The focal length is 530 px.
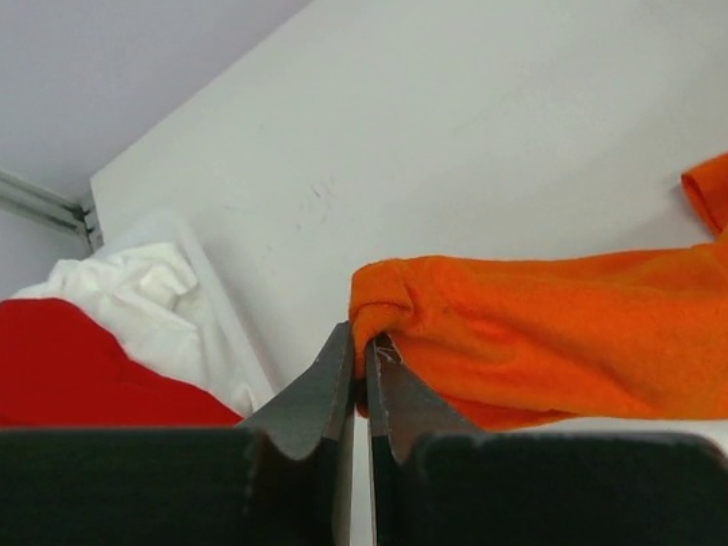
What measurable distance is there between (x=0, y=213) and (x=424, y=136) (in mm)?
497

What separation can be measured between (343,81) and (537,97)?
20.0 cm

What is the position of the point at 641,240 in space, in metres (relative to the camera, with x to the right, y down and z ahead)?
(0.202, -0.024, 0.382)

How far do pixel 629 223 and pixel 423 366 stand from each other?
299mm

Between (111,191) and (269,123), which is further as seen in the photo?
(111,191)

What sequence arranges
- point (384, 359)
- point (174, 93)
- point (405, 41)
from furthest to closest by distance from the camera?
point (174, 93)
point (405, 41)
point (384, 359)

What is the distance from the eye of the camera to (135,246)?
45.3cm

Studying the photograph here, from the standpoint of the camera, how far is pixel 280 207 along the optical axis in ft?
1.742

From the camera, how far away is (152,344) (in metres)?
0.382

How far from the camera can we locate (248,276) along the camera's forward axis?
52.3 cm

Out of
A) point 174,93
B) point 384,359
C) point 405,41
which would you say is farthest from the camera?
point 174,93

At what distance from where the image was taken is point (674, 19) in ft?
1.369

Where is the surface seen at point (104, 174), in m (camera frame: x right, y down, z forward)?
(-0.328, -0.125, 0.665)

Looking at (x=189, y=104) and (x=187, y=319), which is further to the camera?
(x=189, y=104)

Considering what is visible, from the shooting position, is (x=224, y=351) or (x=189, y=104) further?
(x=189, y=104)

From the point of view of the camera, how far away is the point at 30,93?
0.551 meters

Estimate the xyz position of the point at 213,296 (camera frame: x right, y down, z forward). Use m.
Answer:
(-0.113, 0.018, 0.398)

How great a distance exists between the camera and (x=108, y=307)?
0.414 meters

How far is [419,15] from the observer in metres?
0.526

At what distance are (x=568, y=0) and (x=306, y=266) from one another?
33.4 centimetres

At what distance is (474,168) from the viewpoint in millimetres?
454

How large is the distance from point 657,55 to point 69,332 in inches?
19.42

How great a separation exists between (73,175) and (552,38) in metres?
0.575
